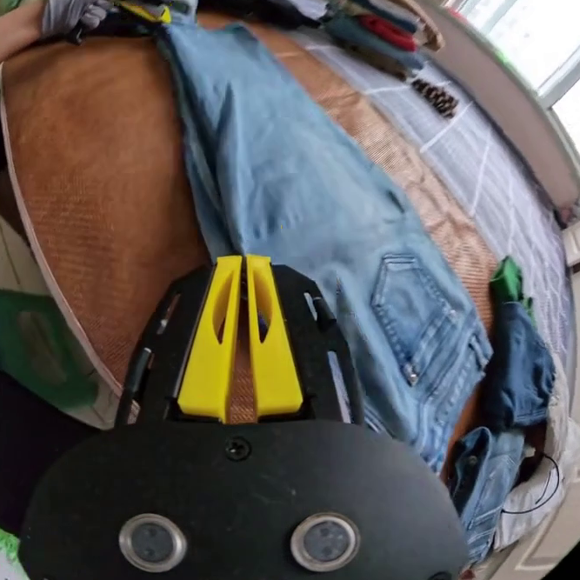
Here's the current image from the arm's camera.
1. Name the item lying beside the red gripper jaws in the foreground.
The jaws are yellow, beside blue jeans.
2. Ranking the spot at (x=408, y=390) and the woven mat located at (x=88, y=186) by distance from the camera, which comes out farther? Reply in plain English.
That would be the spot at (x=408, y=390).
3. How far from the camera would you say the spot at (x=405, y=167) is in millimetres? Reply in plain English.
Approximately 633 mm.
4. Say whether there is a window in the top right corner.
Yes, a bright window is partly visible there.
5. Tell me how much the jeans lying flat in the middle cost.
The photo can't show what the jeans cost.
6. How far does the camera sit from the spot at (x=101, y=275) in millimetres? Reply in plain English.
Somewhere near 274 mm.
